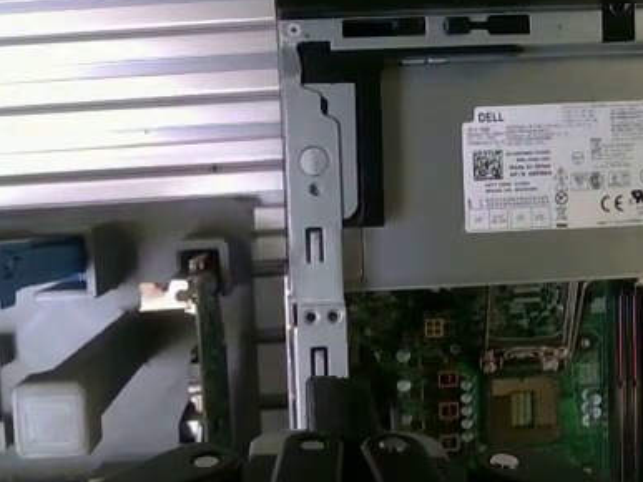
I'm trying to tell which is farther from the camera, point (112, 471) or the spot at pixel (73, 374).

Point (112, 471)

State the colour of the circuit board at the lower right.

The circuit board is green.

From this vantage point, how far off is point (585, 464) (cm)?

38.7 cm

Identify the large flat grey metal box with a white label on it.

It is a Dell computer power supply.

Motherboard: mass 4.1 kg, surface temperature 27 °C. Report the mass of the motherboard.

The mass of the motherboard is 4.1 kg.

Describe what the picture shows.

A black gripper is held over an open desktop computer with its internal parts exposed, next to a grey tray holding a few parts and a ridged metal surface.

